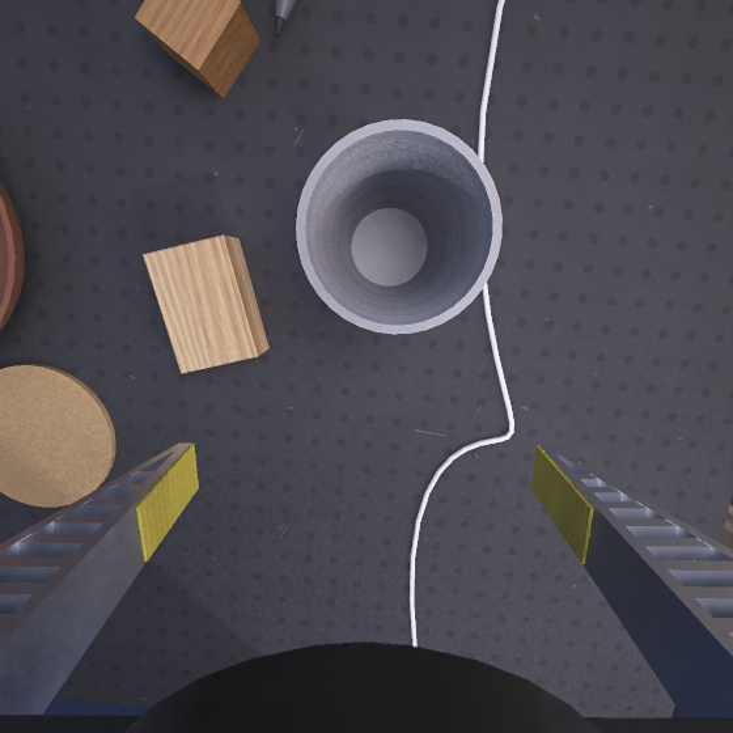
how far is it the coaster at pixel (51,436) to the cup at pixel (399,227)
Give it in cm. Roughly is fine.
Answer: about 24 cm
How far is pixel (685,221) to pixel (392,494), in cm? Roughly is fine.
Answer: about 22 cm
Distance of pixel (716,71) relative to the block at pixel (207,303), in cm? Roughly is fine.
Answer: about 28 cm
